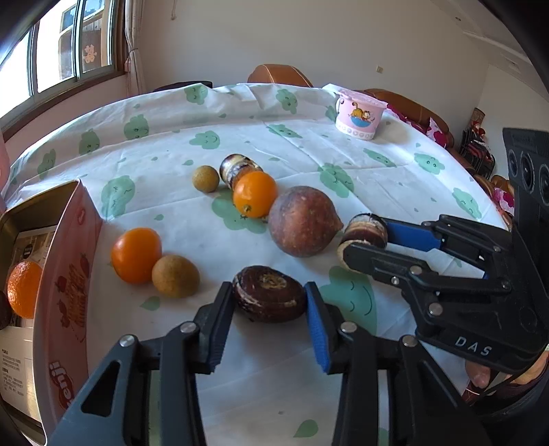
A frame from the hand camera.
Q1. Please report the distance between the lens and the point at x=309, y=234.
[a] 1.4 centimetres [b] 6.0 centimetres [c] 12.5 centimetres [d] 2.9 centimetres
A1. c

Q2. Checking: how far is the point at x=143, y=140 from my camera right now?
[a] 26.1 centimetres [b] 12.3 centimetres
A2. a

Q3. Report the point-to-point distance between the point at x=405, y=135 and the point at x=143, y=140.
[a] 27.7 centimetres [b] 91.0 centimetres [c] 50.2 centimetres [d] 165.1 centimetres
A3. c

Q4. Determine whether the point at x=264, y=82 is positioned at a distance of less than 180 centimetres from the camera.
[a] Yes [b] No
A4. a

Q5. Distance from the point at x=195, y=329 to the point at x=264, y=82?
[a] 275.5 centimetres [b] 157.0 centimetres
A5. b

Q6. Does the camera see the point at x=133, y=290 from a shorter distance than the point at x=195, y=329?
[a] Yes [b] No
A6. b

Q7. Tell me how far it is between the point at x=251, y=352 and the point at x=133, y=290.
[a] 8.7 centimetres [b] 4.3 centimetres
A7. a

